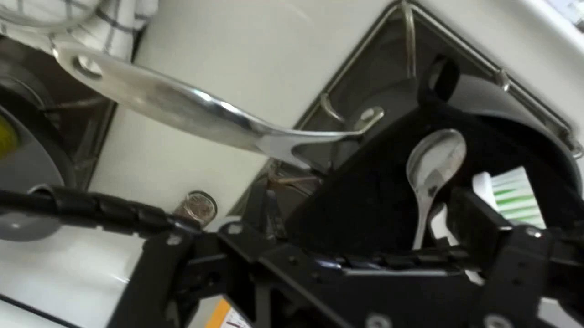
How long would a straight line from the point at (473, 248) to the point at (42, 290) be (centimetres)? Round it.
~54cm
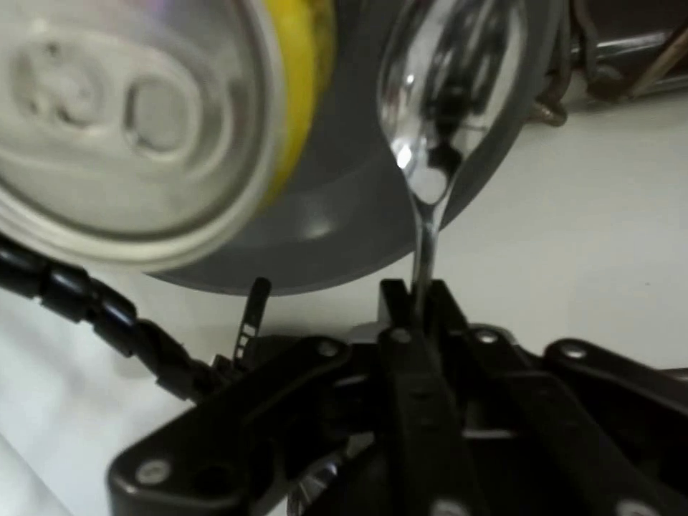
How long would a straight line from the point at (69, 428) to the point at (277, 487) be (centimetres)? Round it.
~27cm
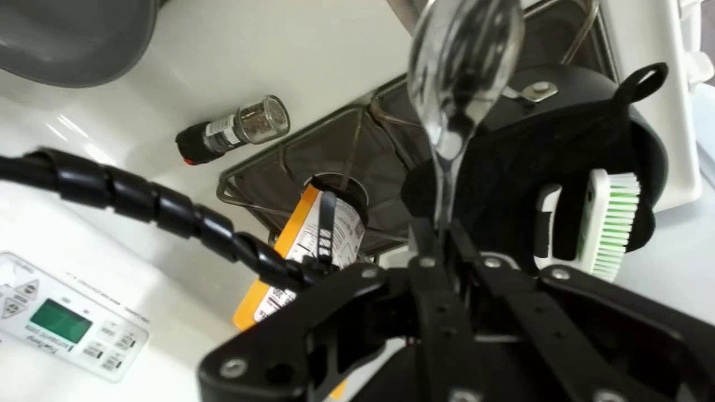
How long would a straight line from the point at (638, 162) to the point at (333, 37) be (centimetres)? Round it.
~27cm
